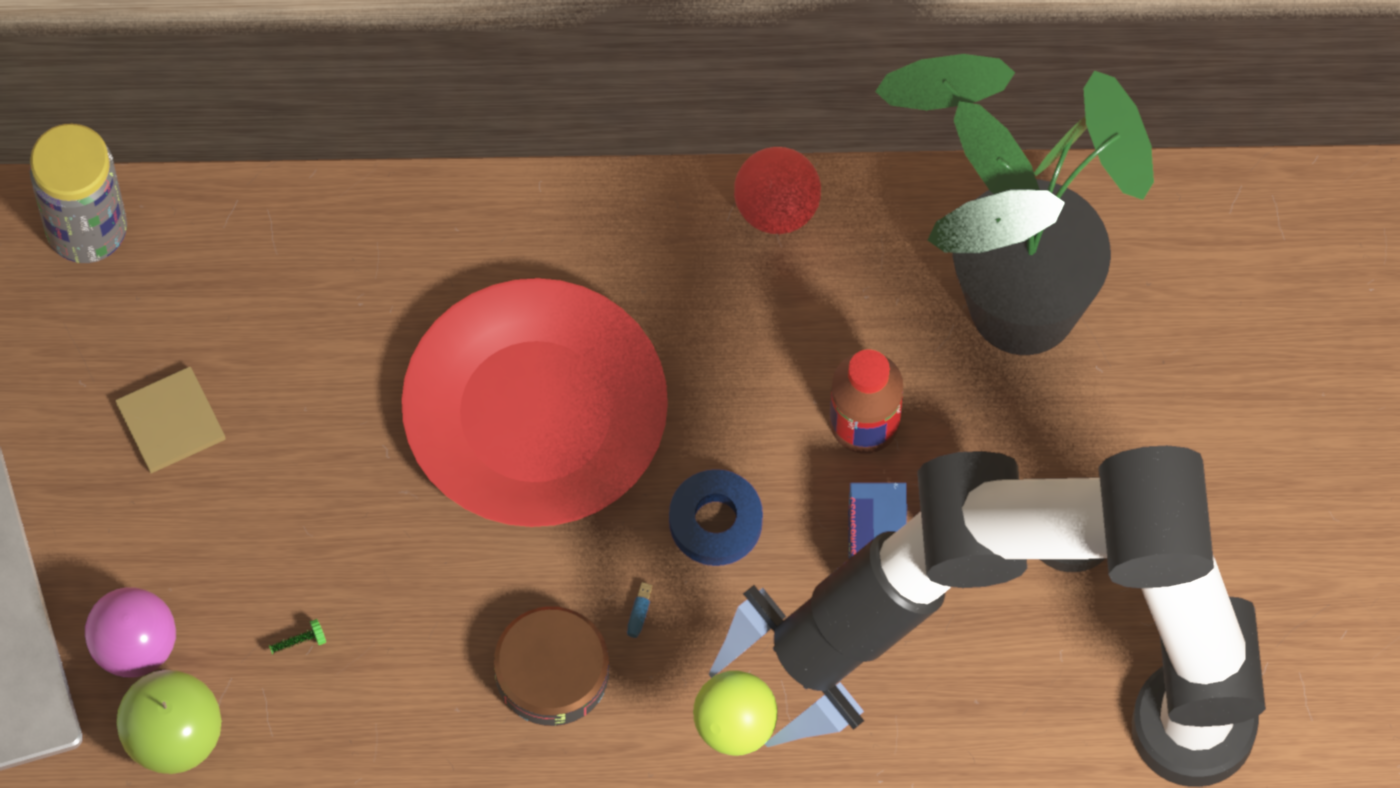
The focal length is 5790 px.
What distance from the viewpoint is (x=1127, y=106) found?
4234 mm

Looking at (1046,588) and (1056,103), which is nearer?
(1046,588)

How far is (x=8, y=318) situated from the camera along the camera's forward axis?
442.5cm

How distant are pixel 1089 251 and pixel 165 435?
711mm

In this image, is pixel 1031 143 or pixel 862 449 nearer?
pixel 862 449

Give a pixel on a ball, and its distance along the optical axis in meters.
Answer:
[130,632], 4.266 meters

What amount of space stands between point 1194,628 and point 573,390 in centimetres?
61.5

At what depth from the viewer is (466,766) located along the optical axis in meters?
4.298

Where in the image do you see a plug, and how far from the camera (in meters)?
[639,611], 4.328 meters

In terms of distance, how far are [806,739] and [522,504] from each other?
11.00 inches

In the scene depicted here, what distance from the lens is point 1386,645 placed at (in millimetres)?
4334

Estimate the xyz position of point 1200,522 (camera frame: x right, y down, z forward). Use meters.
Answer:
(0.331, 0.085, 3.834)

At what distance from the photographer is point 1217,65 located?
15.821 ft

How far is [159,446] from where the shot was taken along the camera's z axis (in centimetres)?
437.8

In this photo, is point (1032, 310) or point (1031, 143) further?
point (1031, 143)

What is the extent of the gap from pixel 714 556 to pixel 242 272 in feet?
1.419

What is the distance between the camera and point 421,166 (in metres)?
4.471

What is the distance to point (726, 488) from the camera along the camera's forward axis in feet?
14.295

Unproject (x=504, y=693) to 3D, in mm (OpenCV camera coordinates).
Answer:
(-145, 222, 4289)
